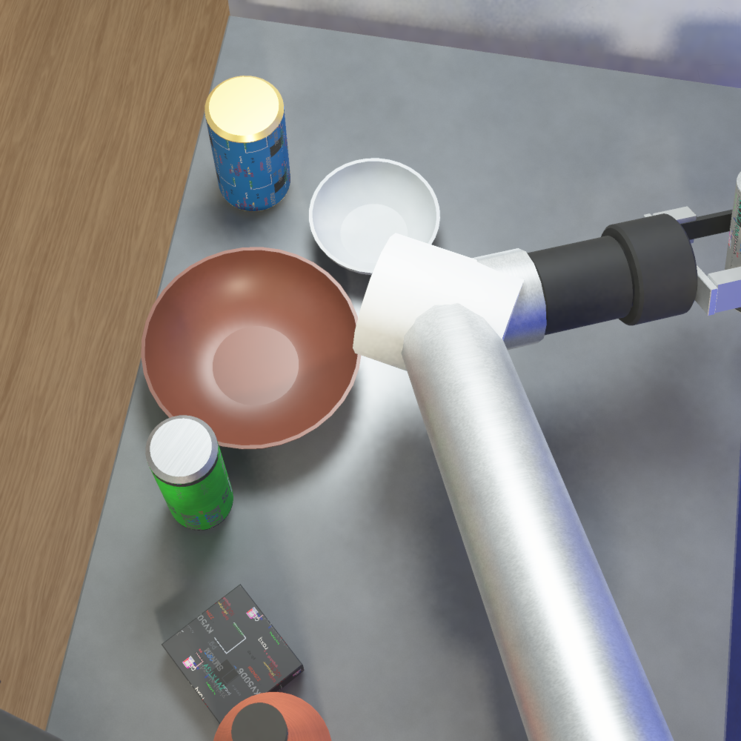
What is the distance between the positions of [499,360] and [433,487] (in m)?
0.228

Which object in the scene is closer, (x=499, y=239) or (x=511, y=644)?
(x=511, y=644)

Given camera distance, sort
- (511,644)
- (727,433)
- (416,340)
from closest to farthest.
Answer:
(511,644)
(416,340)
(727,433)

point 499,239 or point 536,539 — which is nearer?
point 536,539

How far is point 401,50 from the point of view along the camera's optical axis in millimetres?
1230

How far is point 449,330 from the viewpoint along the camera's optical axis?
0.878 m

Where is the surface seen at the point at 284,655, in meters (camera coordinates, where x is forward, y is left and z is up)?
(0.978, 0.066, -0.219)

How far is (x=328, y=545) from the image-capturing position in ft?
3.411

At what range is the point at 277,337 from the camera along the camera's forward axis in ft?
3.631

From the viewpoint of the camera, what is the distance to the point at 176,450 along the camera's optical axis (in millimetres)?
929

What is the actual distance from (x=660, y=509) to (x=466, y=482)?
324 millimetres

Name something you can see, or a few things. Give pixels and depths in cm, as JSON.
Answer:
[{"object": "can", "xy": [190, 472], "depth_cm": 92.3}]

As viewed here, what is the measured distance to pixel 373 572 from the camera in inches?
40.61

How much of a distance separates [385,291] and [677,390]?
12.82 inches

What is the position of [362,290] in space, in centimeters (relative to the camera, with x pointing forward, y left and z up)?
(113.0, 0.7, 7.1)

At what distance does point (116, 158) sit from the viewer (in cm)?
215.8

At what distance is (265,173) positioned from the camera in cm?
110.1

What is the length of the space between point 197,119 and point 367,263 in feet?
3.758
